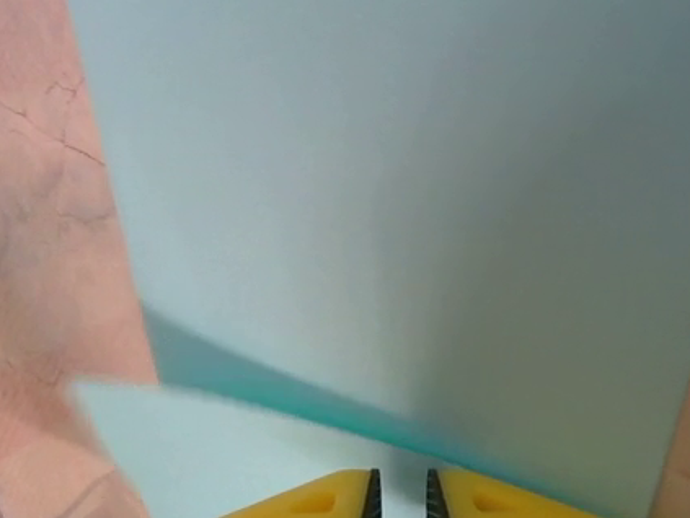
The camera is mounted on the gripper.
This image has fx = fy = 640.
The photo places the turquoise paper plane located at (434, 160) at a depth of seven centimetres.
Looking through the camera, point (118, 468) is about nineteen centimetres away.
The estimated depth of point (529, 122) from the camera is seven centimetres.
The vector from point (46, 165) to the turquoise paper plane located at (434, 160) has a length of ten centimetres.
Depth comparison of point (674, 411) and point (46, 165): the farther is point (46, 165).
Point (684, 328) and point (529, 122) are three centimetres apart.
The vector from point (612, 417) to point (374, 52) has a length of five centimetres.
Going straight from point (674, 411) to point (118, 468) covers seventeen centimetres.
